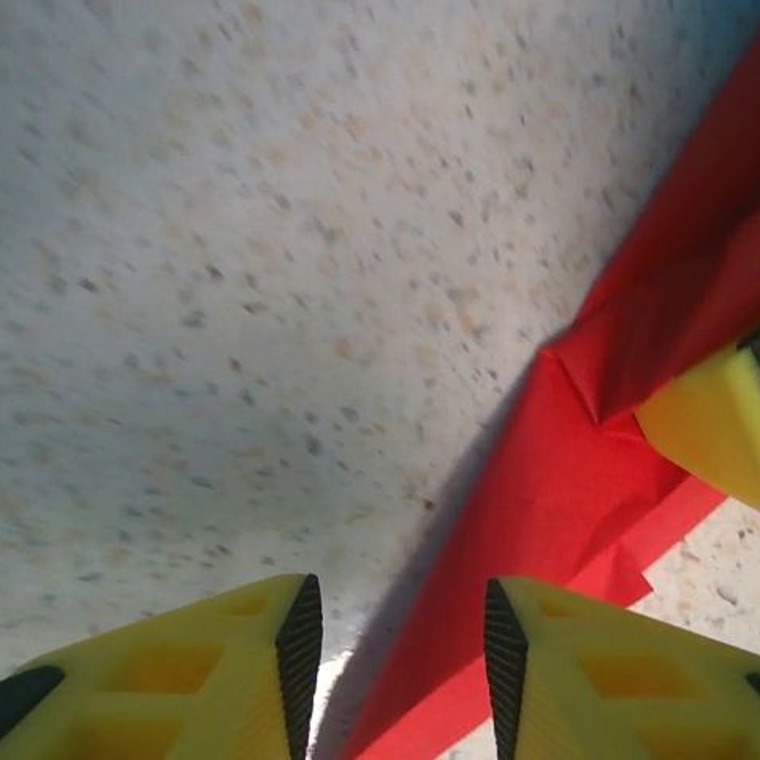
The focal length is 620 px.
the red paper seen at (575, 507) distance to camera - 129 millimeters
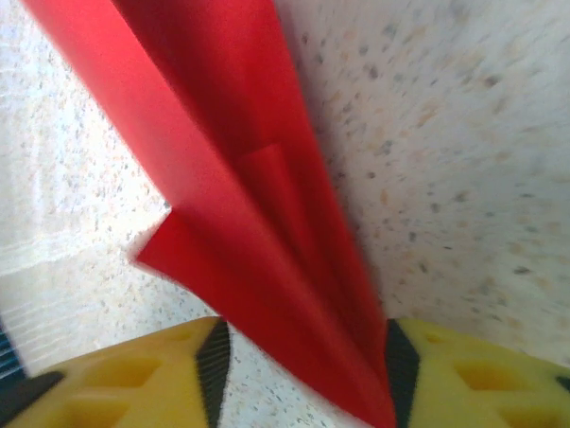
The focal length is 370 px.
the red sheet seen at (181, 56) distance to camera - 113 millimeters
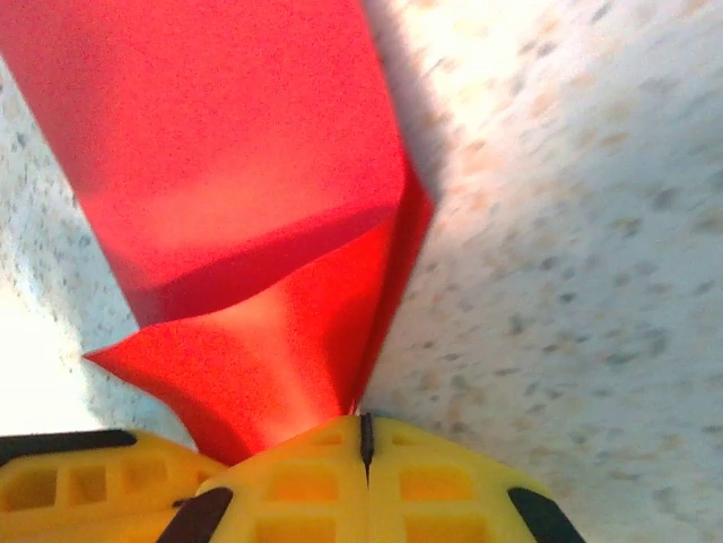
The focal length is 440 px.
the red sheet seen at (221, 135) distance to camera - 91 millimeters
